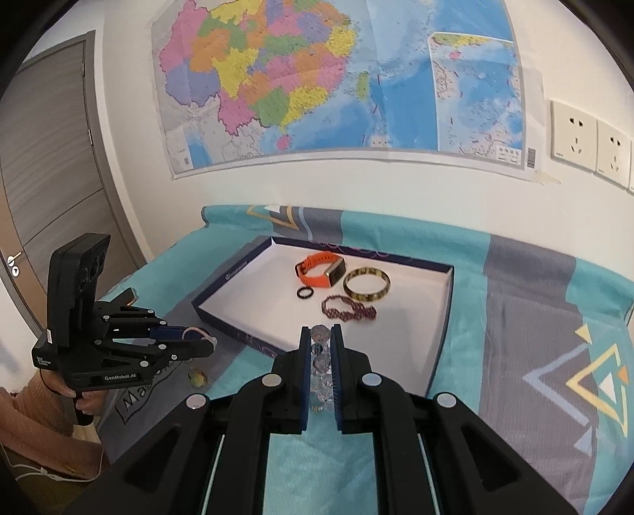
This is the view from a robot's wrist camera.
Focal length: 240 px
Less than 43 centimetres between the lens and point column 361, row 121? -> Yes
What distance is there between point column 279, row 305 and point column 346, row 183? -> About 23.7 centimetres
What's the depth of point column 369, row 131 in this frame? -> About 32.2 centimetres
